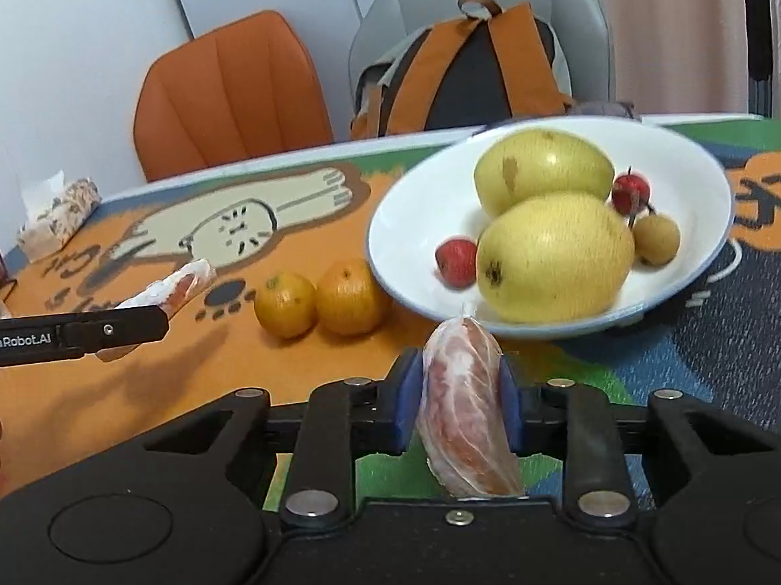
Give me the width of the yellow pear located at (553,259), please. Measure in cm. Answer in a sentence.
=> The breadth of the yellow pear located at (553,259) is about 7.1 centimetres.
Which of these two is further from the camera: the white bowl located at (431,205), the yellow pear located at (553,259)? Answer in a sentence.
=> As for the white bowl located at (431,205) and the yellow pear located at (553,259), the farther away is the white bowl.
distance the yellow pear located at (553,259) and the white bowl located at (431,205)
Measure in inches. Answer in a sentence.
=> The distance separating the yellow pear located at (553,259) and the white bowl located at (431,205) is roughly 5.4 inches.
